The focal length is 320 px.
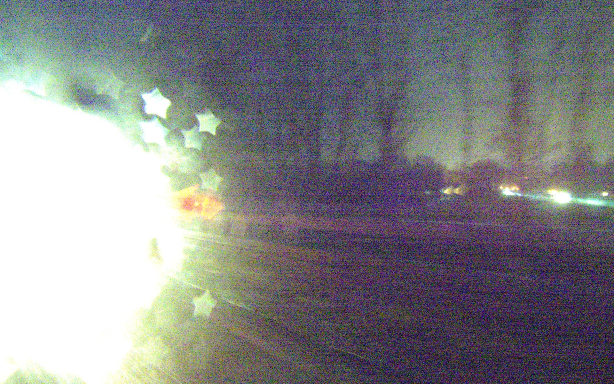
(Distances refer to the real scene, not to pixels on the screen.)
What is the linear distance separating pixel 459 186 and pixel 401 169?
949cm

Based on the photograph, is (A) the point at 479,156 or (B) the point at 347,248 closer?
(B) the point at 347,248

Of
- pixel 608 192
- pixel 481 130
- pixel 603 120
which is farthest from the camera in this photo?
pixel 608 192

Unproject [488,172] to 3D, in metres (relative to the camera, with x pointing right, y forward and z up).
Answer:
(14.36, 24.60, 1.35)

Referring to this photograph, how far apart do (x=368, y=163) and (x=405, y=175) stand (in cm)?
1625

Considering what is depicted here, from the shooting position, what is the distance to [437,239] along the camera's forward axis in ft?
107

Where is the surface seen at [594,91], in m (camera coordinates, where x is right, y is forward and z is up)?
(5.66, 6.19, 1.88)

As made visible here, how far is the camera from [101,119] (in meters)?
16.7

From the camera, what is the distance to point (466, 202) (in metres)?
16.4

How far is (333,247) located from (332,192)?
15.7ft

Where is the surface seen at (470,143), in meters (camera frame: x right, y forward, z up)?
(9.03, 17.08, 2.46)

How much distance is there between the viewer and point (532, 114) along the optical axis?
8910mm

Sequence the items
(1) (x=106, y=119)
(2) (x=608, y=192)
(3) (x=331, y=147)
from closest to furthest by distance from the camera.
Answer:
(2) (x=608, y=192)
(1) (x=106, y=119)
(3) (x=331, y=147)

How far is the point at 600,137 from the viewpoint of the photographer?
6.27m

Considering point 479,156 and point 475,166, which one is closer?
point 475,166

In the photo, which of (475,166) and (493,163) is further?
(493,163)

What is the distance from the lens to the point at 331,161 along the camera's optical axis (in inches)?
948

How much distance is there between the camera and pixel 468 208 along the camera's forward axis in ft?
53.5

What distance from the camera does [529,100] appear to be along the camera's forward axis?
25.3 ft

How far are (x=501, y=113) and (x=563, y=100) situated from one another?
2.59 m

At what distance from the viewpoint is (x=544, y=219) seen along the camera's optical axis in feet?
9.04

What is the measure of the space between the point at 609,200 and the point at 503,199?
914 cm

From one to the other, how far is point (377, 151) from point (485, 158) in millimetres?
12173
